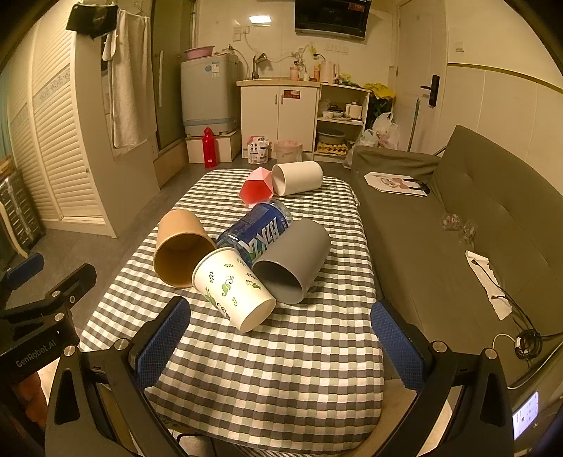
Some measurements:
Is the grey cup located at (294,256) nearer the camera than the pink hexagonal cup located at (257,189), or is it the reverse? The grey cup.
Please estimate the real-world length of the white cup located at (221,276), taking its longest visible dimension. Approximately 96 millimetres.
From where this photo was taken, how far away is the blue can located at (251,235)? Approximately 275 millimetres.
How far would I have to move to get from the brown paper cup located at (176,232) to the grey cup located at (294,256) in a straight line? Approximately 142 millimetres.
